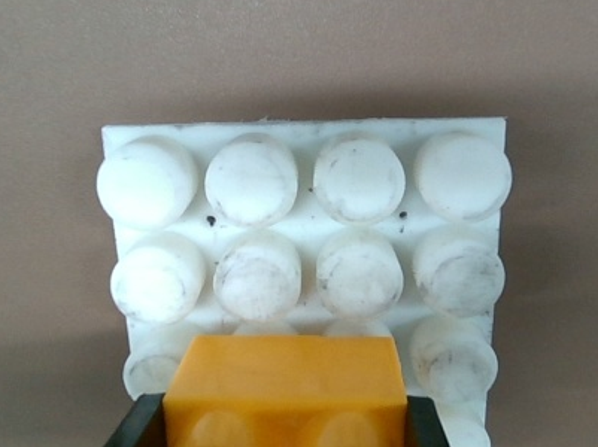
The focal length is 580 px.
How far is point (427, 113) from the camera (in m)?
0.19
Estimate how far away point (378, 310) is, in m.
0.18
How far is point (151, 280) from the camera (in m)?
0.18
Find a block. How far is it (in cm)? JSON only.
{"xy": [285, 438], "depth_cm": 13.8}
